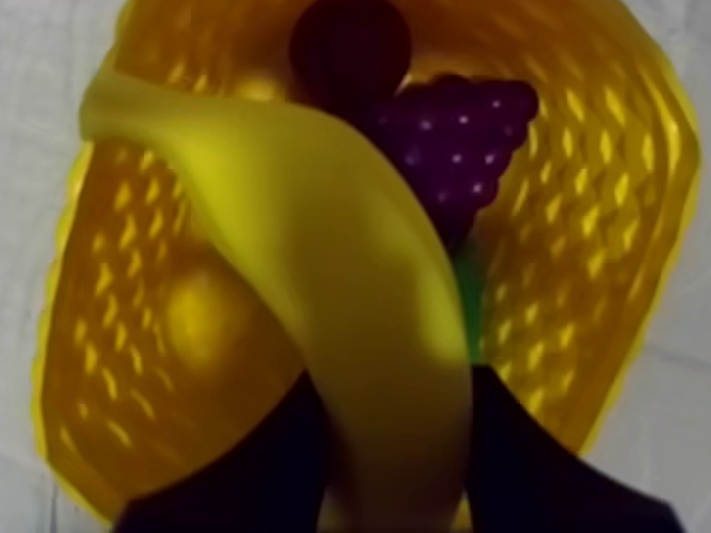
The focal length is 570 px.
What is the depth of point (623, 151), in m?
0.195
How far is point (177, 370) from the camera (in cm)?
20.9
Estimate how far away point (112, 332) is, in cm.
17.7
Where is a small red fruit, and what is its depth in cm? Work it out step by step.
Position in the image: (348, 40)
Opposite edges: (291, 63), (409, 30)
Apparent span = sqrt((409 - 291)^2 + (63 - 30)^2) = 123 px
Physical span ≈ 4.3 cm
Distance from the camera = focal length * physical span / apparent span = 570 * 4.3 / 123 = 19.9 cm
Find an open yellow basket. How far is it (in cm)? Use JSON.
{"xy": [614, 201], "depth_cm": 20.0}
